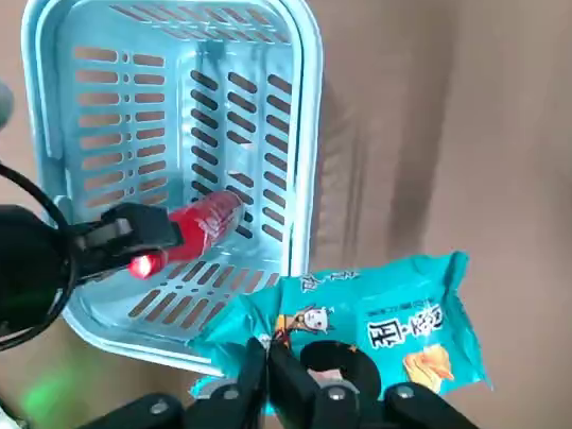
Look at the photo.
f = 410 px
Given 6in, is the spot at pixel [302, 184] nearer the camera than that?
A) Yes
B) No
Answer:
B
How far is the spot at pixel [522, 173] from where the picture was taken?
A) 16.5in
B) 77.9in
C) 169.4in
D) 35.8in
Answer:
A
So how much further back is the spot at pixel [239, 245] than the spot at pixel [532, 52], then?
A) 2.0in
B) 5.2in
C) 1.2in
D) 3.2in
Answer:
B
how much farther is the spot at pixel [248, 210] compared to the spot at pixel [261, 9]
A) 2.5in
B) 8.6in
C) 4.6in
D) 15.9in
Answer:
B
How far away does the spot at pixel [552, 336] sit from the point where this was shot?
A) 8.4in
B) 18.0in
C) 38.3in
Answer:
B
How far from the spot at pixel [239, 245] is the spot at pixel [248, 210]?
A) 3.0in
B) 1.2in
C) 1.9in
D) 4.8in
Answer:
C
